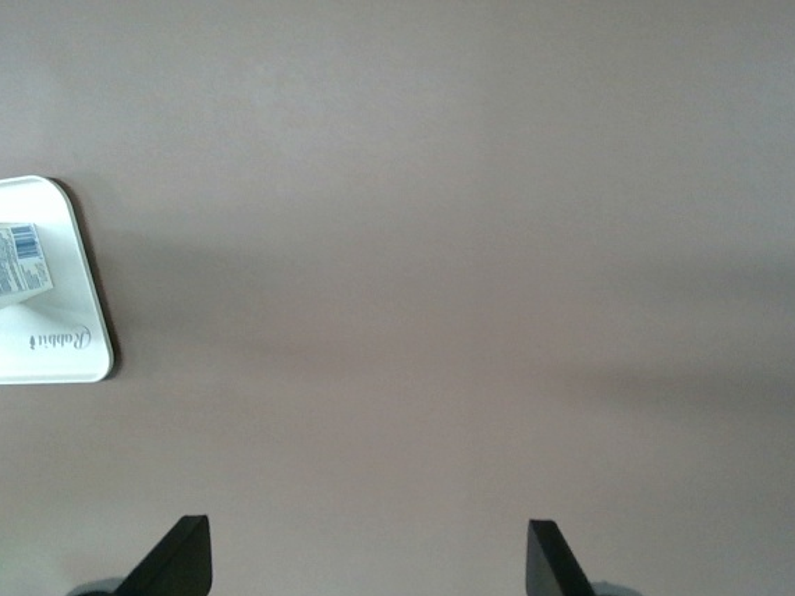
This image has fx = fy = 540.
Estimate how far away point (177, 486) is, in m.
0.627
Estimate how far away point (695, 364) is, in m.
0.453
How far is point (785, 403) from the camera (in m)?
0.446
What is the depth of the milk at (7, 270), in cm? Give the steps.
True span ≈ 8.2 cm
Edge pixels: (7, 223), (7, 305)
Apparent span = 305 − 223 = 82 px
Distance from the camera = focal length × true span / apparent span = 540 × 8.2 / 82 = 54.0 cm
